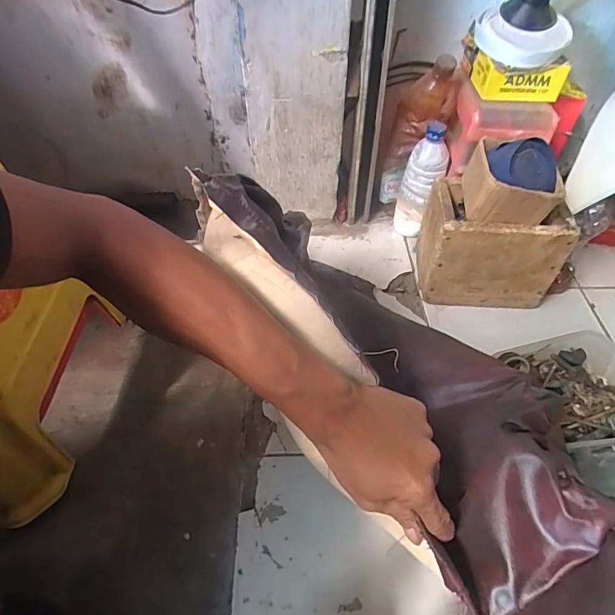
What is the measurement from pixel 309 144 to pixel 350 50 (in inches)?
5.97

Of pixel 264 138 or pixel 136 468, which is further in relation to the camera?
pixel 264 138

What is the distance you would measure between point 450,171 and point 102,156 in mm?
676

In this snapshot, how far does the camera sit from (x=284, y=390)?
0.33 meters

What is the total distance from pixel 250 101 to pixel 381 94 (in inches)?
8.64

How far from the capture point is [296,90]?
655 mm

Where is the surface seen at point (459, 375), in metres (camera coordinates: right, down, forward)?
(0.181, 0.081, 0.500)

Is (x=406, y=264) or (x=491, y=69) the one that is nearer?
(x=491, y=69)

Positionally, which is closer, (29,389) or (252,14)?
(29,389)

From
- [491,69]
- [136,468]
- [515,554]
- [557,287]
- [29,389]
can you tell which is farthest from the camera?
[557,287]

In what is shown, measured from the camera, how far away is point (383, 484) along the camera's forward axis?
1.058 ft

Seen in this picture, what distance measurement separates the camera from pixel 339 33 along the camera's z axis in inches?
23.45

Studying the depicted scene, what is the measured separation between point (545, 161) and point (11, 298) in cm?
69.4

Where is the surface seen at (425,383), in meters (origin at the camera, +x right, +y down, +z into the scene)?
(0.144, 0.092, 0.511)

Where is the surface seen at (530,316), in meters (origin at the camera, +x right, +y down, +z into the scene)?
(0.389, 0.016, 0.731)

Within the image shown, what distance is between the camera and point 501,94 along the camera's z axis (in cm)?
65.1

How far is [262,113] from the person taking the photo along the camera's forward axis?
0.67 m

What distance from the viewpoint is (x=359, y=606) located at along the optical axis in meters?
0.46

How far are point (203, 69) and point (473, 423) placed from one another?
68.8cm

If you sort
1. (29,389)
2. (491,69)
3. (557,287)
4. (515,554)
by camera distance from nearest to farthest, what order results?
(515,554), (29,389), (491,69), (557,287)

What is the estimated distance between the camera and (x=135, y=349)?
67.7cm

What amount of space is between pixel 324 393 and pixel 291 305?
0.08 meters

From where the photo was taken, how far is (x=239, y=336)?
0.33 metres
